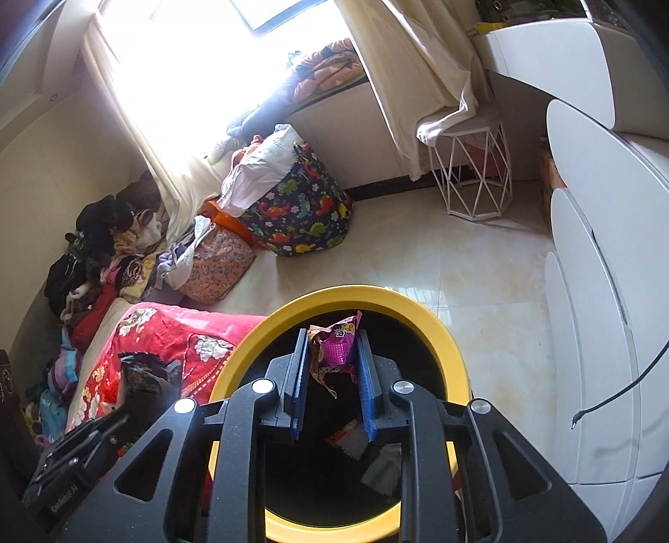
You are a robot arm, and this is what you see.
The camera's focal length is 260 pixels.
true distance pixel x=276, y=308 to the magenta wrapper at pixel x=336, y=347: 1123mm.
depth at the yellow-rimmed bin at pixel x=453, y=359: 174mm.
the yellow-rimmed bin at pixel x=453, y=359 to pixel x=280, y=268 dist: 1291mm.
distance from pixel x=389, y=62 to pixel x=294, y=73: 551mm.
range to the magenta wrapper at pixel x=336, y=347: 106mm.
